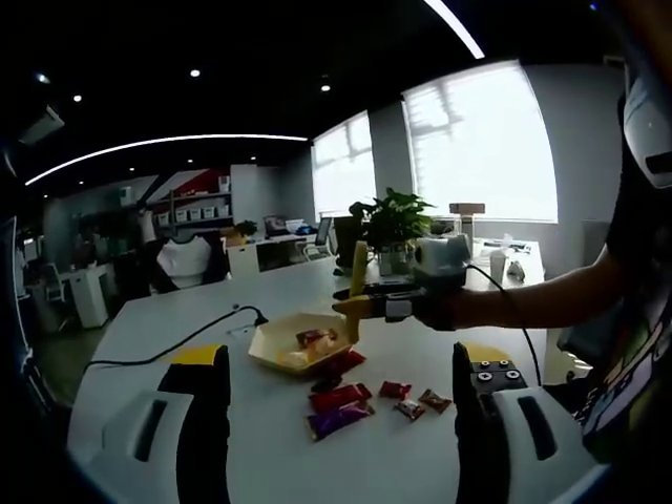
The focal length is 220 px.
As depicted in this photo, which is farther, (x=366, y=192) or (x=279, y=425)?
(x=366, y=192)

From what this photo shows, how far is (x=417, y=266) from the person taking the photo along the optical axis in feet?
1.006

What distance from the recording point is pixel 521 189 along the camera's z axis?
1558mm

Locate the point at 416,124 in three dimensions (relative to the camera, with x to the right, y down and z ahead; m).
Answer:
(0.918, -1.559, 2.326)

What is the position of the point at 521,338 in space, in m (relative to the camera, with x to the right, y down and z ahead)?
(0.364, 0.181, 0.311)

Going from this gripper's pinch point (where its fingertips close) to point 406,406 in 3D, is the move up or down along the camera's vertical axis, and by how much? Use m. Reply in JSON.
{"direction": "down", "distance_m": 0.156}

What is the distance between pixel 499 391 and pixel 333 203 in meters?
3.920

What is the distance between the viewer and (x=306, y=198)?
4446 mm

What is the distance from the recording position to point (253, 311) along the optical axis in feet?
1.991

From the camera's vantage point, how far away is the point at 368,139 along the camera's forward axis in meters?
3.016

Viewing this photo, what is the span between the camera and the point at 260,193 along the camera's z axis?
4.854 metres

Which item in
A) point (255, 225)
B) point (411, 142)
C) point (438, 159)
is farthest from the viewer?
point (255, 225)

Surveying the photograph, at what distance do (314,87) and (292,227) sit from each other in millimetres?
2243

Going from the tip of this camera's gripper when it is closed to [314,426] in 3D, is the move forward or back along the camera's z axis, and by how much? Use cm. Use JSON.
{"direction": "forward", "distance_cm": 8.2}

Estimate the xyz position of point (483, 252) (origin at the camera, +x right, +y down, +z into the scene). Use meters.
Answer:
(0.833, 0.017, 1.116)

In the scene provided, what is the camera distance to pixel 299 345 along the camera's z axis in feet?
1.357

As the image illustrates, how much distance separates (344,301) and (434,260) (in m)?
0.125

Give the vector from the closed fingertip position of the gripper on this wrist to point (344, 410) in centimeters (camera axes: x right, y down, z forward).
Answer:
(0.5, 15.3, 10.2)

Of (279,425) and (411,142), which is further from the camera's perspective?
(411,142)

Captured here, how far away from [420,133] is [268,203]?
3815 millimetres

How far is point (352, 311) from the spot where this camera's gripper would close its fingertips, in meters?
0.144

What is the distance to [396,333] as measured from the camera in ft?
1.460

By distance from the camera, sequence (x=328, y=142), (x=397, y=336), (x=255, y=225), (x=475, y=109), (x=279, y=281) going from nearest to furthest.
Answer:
(x=397, y=336) → (x=279, y=281) → (x=475, y=109) → (x=255, y=225) → (x=328, y=142)

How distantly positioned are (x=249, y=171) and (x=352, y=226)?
4.568m

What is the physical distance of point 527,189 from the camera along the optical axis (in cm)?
150.1

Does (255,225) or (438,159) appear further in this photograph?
(255,225)

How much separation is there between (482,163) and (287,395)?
2449 millimetres
